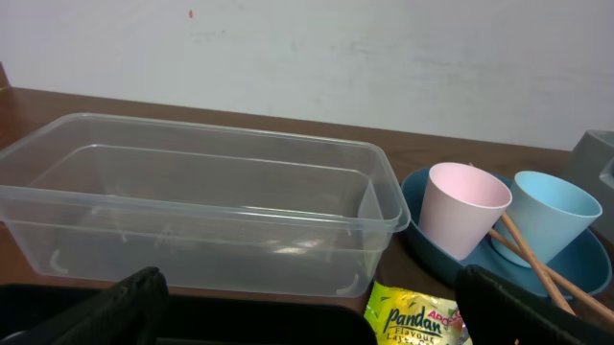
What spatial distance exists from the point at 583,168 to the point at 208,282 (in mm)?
526

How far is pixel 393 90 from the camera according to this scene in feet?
1.890

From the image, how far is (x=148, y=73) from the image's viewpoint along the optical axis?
0.570 metres

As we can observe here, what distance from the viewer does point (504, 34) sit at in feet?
1.720

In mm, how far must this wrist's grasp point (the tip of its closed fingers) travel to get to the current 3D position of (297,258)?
154

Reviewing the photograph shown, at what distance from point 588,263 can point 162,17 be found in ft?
2.183

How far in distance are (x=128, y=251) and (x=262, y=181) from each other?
14.9 cm

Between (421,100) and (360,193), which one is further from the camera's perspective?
(421,100)

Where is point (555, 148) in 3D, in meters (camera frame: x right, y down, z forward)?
(0.503, -0.051, 0.629)

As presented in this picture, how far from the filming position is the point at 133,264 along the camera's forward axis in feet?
0.831

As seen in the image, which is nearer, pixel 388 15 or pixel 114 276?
pixel 114 276

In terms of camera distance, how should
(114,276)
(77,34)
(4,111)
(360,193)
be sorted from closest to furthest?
(114,276), (360,193), (4,111), (77,34)

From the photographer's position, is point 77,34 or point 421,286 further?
point 77,34

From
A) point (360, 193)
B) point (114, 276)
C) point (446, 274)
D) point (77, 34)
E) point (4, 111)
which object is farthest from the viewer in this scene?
point (77, 34)

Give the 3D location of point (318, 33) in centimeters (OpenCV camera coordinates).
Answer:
(1.5, -23.9, 52.9)

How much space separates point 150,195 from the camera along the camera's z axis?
35.9 cm

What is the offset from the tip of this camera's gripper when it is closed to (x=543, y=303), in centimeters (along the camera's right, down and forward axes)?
(5.2, -0.5, -2.8)

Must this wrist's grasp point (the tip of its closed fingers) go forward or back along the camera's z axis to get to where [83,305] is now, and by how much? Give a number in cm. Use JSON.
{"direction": "back", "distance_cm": 2.7}

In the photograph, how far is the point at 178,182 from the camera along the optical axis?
13.84 inches

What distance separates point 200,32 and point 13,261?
42.0 cm

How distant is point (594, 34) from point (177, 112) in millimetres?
737

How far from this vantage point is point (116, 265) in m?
0.254

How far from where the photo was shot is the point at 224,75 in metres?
0.569

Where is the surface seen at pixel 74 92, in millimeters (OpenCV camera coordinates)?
(-451, -155, 591)

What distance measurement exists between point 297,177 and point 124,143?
0.618ft

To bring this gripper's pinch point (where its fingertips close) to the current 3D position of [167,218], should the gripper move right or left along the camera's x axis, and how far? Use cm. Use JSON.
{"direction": "left", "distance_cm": 10.0}

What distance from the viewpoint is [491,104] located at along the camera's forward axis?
1.924 ft
